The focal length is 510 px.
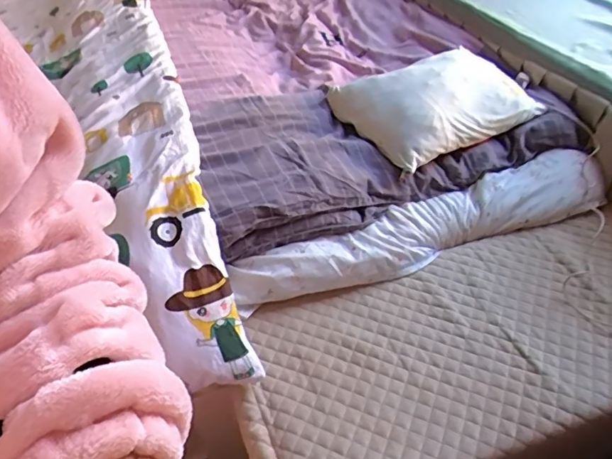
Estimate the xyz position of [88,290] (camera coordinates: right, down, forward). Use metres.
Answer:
(-0.104, 0.029, 0.245)

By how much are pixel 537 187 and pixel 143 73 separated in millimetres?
910

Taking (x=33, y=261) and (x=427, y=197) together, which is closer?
(x=33, y=261)

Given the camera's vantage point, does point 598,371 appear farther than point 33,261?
Yes

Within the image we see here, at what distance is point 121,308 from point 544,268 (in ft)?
2.763

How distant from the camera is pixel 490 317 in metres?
0.857

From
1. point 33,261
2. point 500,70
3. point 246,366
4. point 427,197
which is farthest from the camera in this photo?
point 500,70

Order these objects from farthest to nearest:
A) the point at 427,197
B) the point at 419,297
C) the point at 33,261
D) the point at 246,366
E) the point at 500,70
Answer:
the point at 500,70 → the point at 427,197 → the point at 419,297 → the point at 246,366 → the point at 33,261

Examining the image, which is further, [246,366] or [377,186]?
[377,186]

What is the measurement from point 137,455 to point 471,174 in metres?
0.928

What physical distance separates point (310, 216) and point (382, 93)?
0.336 meters

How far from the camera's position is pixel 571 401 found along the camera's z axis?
0.742 meters

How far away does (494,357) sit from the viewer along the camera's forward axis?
31.81 inches

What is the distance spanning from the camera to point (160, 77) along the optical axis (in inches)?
45.75

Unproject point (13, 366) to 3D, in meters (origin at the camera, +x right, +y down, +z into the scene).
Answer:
(-0.123, 0.058, 0.216)

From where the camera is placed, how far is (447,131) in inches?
39.40

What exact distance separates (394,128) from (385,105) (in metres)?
0.065

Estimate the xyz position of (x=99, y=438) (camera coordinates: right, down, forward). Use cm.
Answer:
(-8.3, 8.4, 20.6)

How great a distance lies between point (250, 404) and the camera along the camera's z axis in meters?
0.765

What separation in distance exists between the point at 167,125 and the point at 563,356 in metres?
0.814

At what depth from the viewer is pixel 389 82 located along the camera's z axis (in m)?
1.108

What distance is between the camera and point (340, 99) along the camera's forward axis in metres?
1.123

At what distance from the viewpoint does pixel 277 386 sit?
30.78 inches
